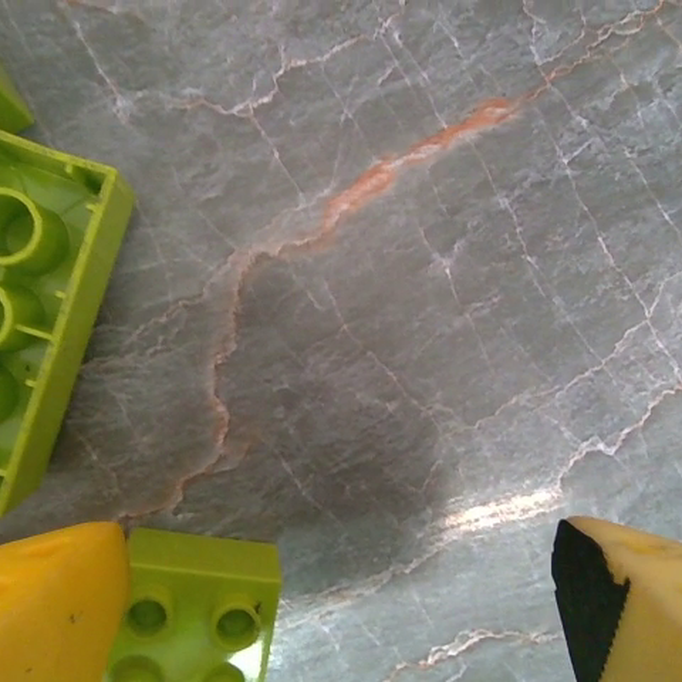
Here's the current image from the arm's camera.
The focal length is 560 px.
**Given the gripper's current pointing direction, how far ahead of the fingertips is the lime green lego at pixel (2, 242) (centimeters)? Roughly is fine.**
3cm.

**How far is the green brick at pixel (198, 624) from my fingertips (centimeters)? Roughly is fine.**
3cm.

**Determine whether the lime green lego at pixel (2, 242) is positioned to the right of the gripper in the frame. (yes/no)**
No.

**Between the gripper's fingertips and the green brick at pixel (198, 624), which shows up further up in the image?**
The gripper's fingertips.

